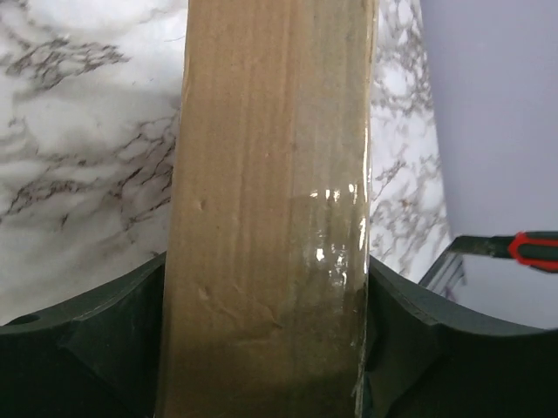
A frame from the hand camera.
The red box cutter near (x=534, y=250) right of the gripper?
Yes
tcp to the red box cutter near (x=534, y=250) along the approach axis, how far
6.4 cm
